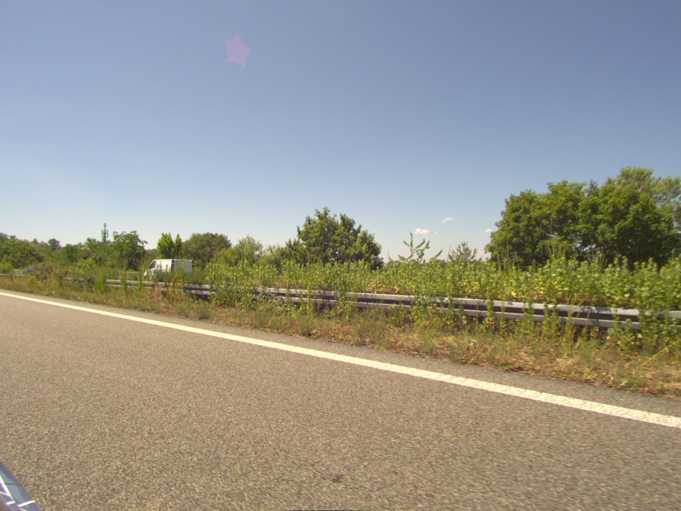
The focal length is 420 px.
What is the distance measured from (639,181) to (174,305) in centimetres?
3481

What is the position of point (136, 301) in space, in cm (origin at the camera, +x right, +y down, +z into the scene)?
(-717, 158, 1472)

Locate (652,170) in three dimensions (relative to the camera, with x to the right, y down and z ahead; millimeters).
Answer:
(23616, -6273, 32784)

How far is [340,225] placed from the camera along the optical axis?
45415mm

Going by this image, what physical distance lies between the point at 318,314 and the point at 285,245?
3623cm

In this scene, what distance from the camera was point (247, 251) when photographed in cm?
5079

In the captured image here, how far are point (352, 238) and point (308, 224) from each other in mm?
5415

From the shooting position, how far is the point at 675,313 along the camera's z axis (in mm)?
5787

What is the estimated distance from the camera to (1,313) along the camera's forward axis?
12.2 metres

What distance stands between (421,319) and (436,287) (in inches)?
34.0

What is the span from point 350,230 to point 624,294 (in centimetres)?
4034

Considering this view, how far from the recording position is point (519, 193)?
30605mm

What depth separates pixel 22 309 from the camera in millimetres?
13179

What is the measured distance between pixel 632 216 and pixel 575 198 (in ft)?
12.9

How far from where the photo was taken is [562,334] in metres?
6.37

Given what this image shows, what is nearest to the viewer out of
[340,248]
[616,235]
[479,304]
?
[479,304]

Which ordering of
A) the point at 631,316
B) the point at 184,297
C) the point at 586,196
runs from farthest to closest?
the point at 586,196, the point at 184,297, the point at 631,316

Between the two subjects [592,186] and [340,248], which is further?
[340,248]

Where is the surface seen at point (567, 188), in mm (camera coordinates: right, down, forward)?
(15177, -4347, 28757)

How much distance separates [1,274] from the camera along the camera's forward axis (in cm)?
3034

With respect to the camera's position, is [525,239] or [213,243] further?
[213,243]

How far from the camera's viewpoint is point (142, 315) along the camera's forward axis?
37.2 feet

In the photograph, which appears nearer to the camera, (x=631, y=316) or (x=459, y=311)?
(x=631, y=316)
